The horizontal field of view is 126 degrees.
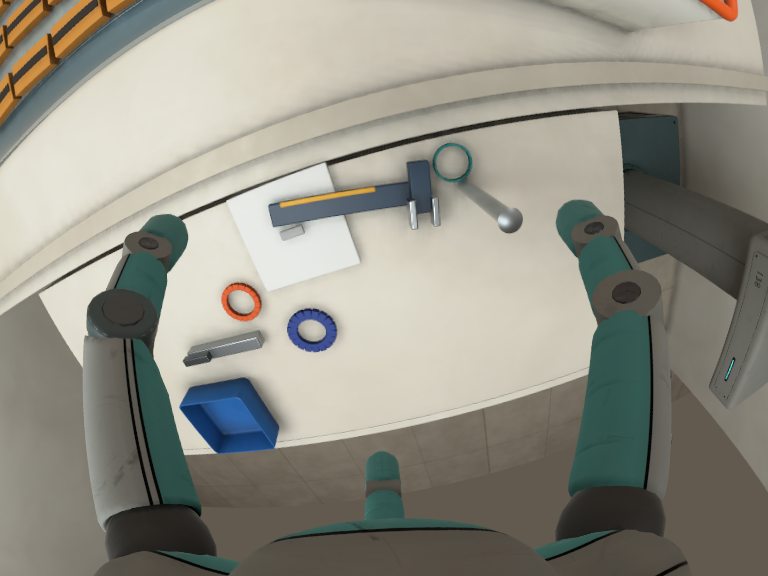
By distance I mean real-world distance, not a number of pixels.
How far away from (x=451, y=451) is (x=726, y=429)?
145.8cm

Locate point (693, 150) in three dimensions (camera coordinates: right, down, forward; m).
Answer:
(1.273, -0.565, 0.962)

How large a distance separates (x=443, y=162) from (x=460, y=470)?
1.923m

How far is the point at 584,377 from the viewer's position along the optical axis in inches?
60.74

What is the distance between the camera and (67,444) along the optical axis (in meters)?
1.003

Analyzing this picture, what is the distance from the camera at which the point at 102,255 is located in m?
0.457

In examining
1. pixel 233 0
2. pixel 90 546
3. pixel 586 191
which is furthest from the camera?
pixel 90 546

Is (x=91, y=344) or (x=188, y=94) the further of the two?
(x=188, y=94)

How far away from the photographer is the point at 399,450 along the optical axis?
5.582ft

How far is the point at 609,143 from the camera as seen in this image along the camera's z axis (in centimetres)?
37.2

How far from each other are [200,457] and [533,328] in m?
2.046

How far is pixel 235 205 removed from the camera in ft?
1.279

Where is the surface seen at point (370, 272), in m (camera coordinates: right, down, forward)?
(-0.017, -0.020, 0.446)

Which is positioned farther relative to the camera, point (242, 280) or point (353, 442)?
point (353, 442)

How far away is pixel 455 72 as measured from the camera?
13.27 inches

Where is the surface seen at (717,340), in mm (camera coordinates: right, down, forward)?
(1485, 234, 1046)

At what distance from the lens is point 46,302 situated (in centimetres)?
44.1

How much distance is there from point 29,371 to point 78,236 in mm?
1272

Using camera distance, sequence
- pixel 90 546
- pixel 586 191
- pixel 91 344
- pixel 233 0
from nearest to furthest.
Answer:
pixel 91 344
pixel 233 0
pixel 586 191
pixel 90 546

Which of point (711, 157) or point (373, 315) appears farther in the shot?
point (711, 157)

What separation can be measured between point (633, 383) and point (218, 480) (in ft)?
7.984

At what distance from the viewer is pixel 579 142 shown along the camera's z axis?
0.373 meters

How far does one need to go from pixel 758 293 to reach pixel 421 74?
58.9 centimetres
